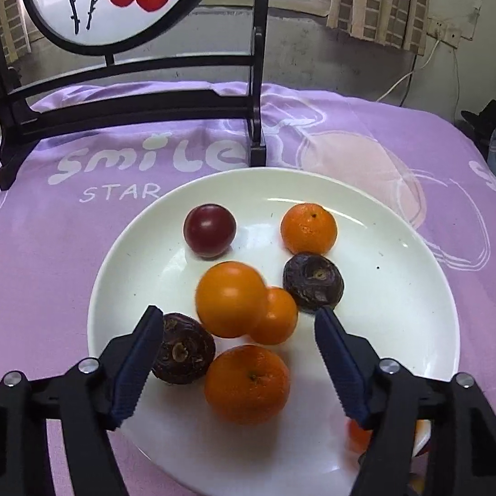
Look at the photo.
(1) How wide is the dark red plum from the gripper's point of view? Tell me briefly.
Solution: 0.038 m wide.
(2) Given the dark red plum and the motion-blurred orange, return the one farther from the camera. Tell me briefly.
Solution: Looks like the dark red plum.
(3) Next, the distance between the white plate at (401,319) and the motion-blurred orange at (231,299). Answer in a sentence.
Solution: It comes to 0.146 m.
